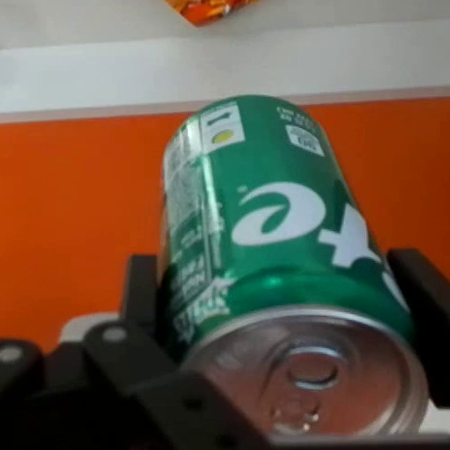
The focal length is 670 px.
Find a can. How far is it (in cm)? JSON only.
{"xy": [287, 320], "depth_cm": 12.5}
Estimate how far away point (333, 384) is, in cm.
13.5
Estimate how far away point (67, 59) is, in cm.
75.5
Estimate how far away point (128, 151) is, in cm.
69.7
